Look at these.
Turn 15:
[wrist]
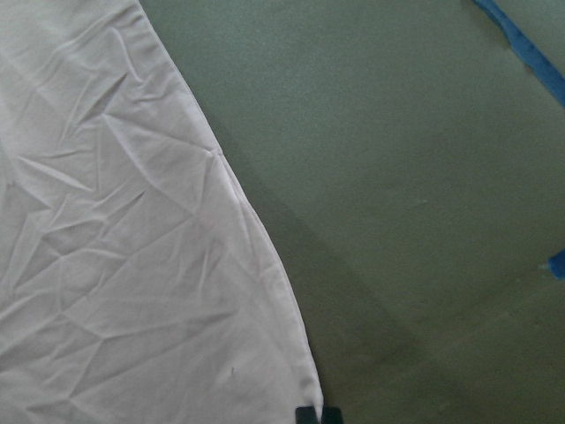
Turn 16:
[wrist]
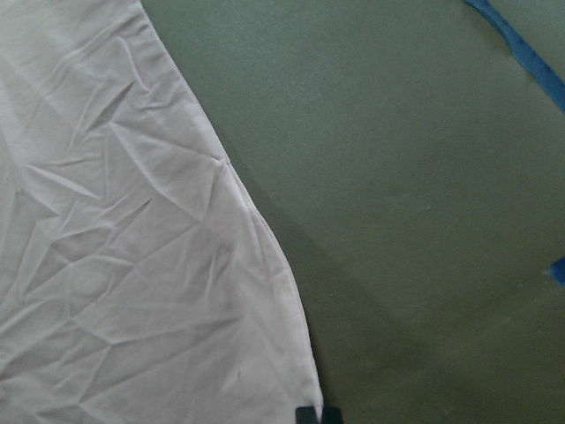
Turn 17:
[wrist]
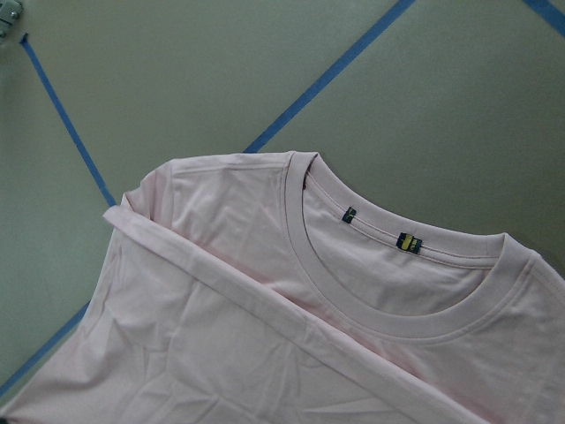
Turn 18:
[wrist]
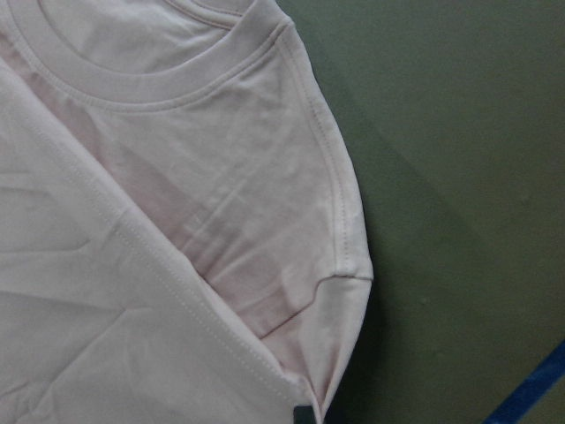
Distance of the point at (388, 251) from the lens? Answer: About 194 millimeters.
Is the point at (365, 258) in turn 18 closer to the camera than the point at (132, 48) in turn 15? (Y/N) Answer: Y.
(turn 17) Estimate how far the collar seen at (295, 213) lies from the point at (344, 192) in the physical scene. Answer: About 47 millimeters.
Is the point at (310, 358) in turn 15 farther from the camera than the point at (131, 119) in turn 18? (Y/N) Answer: N.
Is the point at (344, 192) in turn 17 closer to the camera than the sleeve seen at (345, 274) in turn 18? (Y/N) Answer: N.
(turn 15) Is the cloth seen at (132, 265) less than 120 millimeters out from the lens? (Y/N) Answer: N.
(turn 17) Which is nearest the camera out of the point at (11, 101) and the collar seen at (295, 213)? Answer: The collar seen at (295, 213).
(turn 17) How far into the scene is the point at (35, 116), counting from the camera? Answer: About 507 millimeters.
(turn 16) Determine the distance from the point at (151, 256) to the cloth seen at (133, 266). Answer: About 11 millimeters.
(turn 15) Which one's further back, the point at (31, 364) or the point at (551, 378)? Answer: The point at (31, 364).
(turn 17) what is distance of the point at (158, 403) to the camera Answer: About 399 millimeters.
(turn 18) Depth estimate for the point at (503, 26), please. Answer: About 196 millimeters.
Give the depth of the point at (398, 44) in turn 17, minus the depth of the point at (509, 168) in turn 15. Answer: 122 millimeters.
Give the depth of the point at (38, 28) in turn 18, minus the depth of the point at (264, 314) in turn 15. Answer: 30 millimeters.
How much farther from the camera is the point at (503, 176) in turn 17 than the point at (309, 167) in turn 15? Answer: 71 millimeters.
